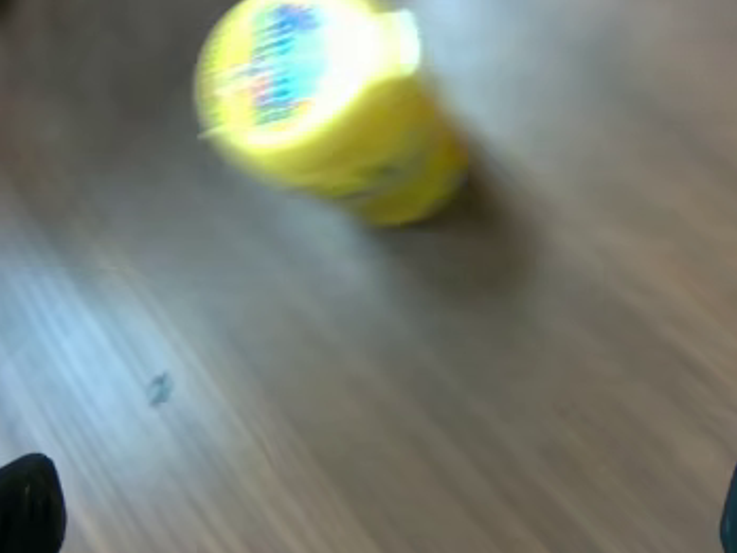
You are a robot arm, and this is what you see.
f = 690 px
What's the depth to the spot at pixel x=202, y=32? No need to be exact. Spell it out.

thirty centimetres

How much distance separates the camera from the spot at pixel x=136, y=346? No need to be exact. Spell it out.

thirty centimetres

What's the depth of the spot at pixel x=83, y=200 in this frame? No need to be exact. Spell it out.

thirty-one centimetres

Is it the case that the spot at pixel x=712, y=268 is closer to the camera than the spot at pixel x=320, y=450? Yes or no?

yes

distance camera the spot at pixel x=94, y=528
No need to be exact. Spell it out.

twenty-nine centimetres

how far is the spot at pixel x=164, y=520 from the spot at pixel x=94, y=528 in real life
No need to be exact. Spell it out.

three centimetres

